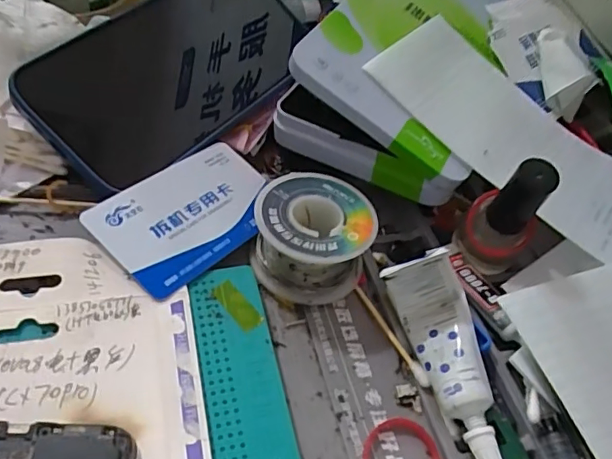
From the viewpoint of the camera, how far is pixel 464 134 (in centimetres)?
26.2

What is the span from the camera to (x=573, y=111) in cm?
31.8

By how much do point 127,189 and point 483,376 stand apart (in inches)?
6.74

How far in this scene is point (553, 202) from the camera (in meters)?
0.254

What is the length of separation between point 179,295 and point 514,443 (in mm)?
145

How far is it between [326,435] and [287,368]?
0.100 ft

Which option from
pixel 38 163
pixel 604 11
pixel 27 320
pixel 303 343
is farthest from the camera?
pixel 604 11

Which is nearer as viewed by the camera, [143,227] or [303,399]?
[303,399]

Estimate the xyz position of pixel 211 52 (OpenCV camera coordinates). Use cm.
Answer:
(-34.0, -63.5, 188.6)

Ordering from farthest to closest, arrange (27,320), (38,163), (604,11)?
(604,11) → (38,163) → (27,320)

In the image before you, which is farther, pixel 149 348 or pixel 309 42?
pixel 309 42

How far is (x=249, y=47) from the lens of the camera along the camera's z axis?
1.612 m

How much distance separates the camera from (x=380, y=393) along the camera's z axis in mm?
214

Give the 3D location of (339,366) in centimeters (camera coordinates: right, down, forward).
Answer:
(1.4, 5.7, 21.9)

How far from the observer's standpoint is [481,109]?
0.902ft

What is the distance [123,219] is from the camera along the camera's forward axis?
23.1 centimetres

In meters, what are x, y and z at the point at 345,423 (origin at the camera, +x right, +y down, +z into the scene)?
(0.015, 0.075, 0.203)

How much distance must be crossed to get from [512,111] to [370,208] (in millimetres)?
109

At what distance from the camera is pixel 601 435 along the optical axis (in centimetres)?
18.6

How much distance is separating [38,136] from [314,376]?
17.1cm

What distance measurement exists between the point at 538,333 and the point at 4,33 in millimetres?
285

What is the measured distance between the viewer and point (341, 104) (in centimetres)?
25.0

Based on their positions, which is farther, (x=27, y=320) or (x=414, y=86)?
(x=414, y=86)
